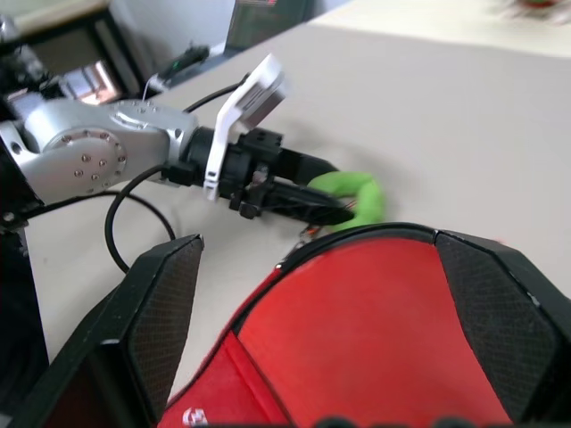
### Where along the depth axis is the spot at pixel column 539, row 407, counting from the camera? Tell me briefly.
About 2.5 inches.

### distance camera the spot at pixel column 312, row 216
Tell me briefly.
Around 10.3 inches.

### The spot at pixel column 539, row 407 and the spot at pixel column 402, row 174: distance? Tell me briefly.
About 9.9 inches.

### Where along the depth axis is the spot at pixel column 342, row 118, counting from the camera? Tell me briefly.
Depth: 15.2 inches.

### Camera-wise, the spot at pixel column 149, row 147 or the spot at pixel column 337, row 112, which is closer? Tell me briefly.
It looks like the spot at pixel column 149, row 147 is nearer.

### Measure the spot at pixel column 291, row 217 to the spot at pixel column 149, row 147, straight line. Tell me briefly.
4.6 inches or so.

